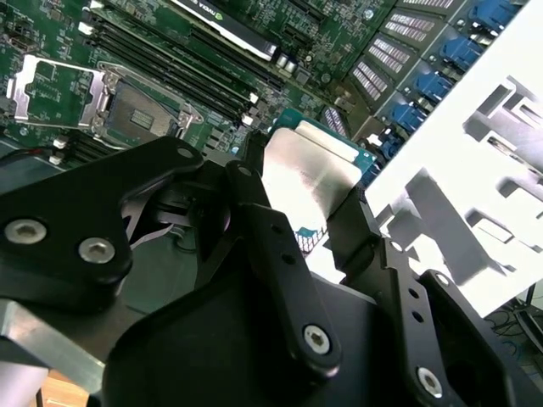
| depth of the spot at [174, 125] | 318 millimeters. |
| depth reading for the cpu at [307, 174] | 146 millimeters. |
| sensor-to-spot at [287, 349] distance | 60 millimeters. |
